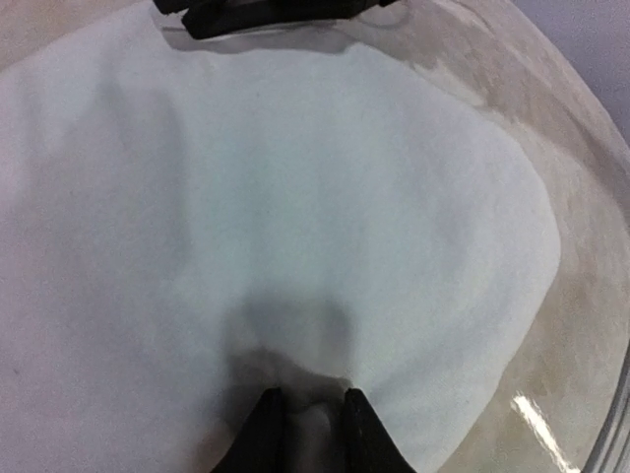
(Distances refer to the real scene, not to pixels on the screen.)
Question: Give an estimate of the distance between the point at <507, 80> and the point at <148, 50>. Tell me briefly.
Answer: That's roughly 23.9 cm.

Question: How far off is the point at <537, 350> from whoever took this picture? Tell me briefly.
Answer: Looks like 14.1 cm.

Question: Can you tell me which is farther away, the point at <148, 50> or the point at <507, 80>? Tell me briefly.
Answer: The point at <507, 80> is further away.

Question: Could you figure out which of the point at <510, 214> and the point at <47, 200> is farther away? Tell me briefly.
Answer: Probably the point at <510, 214>.

